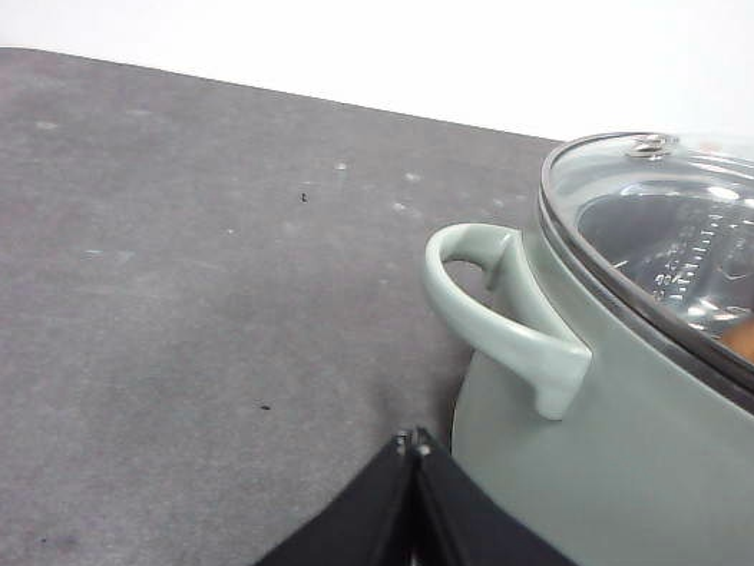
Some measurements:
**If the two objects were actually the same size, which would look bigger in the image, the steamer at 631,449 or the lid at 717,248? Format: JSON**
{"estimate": "the steamer"}

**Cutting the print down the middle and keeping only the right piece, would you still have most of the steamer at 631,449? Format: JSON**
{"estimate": "yes"}

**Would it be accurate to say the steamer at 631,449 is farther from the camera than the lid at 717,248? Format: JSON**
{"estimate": "no"}

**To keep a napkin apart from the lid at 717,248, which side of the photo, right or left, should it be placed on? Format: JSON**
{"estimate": "left"}

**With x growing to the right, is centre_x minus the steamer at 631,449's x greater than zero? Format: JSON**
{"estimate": "no"}

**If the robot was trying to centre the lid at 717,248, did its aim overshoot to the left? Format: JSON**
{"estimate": "yes"}

